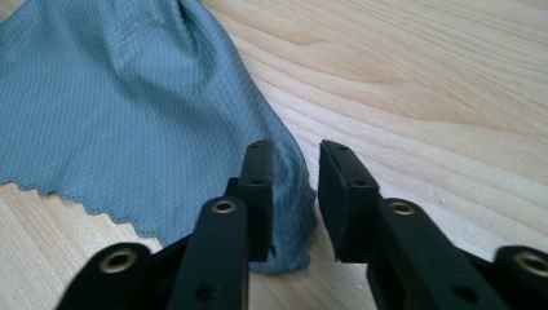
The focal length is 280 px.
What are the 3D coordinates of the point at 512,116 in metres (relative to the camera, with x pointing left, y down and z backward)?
(-0.115, -0.018, -0.134)

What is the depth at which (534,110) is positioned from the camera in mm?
135

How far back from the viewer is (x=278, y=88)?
15.2 cm

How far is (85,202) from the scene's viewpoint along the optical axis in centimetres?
11.6

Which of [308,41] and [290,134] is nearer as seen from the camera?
[290,134]

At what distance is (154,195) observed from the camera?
0.110m

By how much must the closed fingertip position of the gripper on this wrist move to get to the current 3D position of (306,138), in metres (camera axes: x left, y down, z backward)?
(-0.007, -0.014, -0.023)

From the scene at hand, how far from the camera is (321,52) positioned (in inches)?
6.43

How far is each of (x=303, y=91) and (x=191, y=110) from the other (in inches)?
2.31

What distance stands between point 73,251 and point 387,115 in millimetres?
154

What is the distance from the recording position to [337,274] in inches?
4.16

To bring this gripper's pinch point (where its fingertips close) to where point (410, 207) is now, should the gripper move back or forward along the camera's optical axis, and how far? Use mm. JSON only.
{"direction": "back", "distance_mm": 43}

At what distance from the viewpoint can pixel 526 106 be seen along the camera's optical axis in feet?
0.449

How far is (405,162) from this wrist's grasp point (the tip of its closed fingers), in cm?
5.2

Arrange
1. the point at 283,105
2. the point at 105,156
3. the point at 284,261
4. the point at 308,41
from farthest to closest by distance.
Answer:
the point at 308,41 → the point at 283,105 → the point at 105,156 → the point at 284,261

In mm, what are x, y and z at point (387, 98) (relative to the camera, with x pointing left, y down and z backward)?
(-58, -29, -144)

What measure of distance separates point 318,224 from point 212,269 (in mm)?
54

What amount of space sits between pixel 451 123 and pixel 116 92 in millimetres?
173

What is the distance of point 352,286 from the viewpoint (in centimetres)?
10.3

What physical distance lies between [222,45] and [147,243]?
10.7cm

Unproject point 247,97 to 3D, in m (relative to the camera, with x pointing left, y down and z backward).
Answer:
(0.012, -0.026, -0.130)

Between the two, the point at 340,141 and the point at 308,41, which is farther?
the point at 308,41

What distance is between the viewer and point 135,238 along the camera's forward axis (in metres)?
0.100

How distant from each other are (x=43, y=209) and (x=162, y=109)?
0.228ft

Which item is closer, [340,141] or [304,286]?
[304,286]

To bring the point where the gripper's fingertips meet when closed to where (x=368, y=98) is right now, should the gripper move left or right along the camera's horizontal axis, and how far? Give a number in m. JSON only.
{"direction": "right", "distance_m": 0.040}

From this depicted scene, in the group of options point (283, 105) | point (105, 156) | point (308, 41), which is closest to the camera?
point (105, 156)
